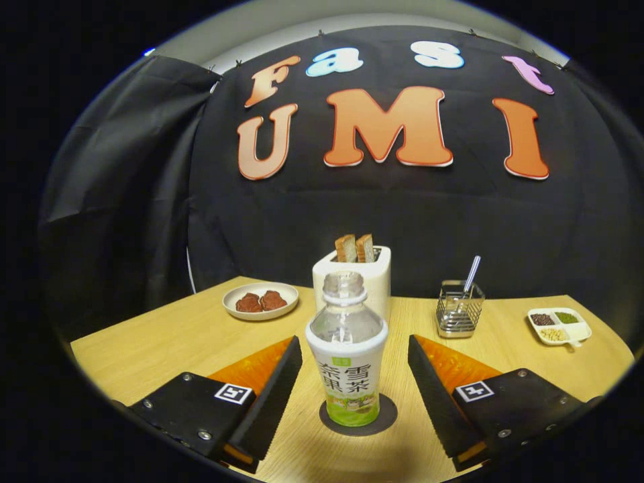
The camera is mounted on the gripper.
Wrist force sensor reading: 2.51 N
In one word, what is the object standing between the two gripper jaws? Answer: Bottle
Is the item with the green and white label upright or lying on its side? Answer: It is standing upright.
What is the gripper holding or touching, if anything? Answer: Nothing, as far as can be seen.
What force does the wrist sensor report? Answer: The wrist sensor reports a force of 2.51 N.
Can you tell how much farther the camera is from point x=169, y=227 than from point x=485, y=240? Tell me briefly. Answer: 11.5 in.
